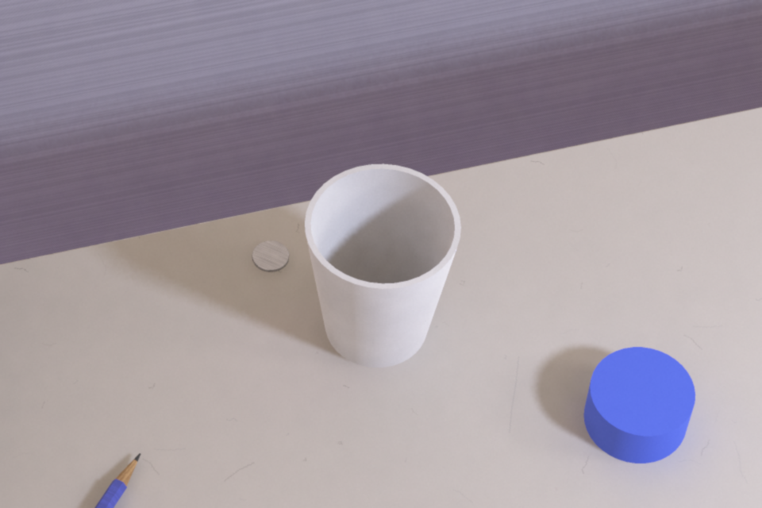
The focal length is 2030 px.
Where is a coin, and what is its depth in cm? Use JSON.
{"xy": [270, 256], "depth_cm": 108.6}
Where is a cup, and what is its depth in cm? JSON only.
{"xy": [380, 247], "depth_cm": 105.6}
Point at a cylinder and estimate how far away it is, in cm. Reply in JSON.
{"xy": [639, 405], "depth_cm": 101.0}
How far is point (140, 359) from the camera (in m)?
1.047
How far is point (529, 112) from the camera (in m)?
1.670
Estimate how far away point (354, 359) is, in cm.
104.6
